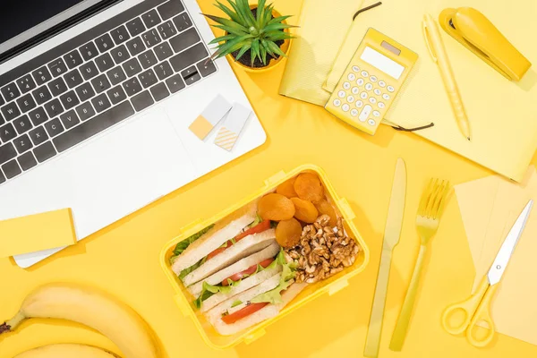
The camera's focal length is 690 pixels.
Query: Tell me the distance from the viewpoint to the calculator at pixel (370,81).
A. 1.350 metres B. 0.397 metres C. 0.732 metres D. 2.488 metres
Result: C
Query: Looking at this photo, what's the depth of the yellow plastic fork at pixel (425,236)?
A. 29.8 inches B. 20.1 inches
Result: A
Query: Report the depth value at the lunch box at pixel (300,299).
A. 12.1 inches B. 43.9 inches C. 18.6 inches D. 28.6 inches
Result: D
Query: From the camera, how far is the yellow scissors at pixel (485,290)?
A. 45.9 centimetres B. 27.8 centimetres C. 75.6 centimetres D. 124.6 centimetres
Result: C
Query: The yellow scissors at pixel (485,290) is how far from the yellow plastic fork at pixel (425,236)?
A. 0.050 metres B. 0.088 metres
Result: B
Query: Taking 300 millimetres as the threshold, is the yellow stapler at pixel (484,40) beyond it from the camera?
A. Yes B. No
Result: A
